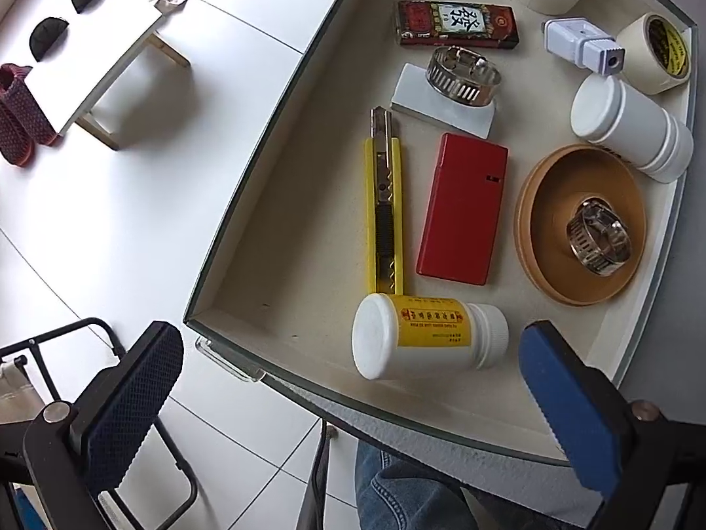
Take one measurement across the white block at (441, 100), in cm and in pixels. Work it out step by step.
Actual span ≈ 4.9 cm
Opposite edges: (397, 84), (492, 120)
Apparent span = √((492 - 397)² + (120 - 84)²) = 102 px
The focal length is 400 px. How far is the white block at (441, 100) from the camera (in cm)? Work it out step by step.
Depth = focal length × actual span / apparent span = 400 × 4.9 / 102 = 19.2 cm
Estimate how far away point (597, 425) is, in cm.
6.1
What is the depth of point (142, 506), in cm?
67.7
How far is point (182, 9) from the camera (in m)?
0.76
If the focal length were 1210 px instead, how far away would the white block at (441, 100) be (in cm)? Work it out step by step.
Depth = focal length × actual span / apparent span = 1210 × 4.9 / 102 = 58.1 cm
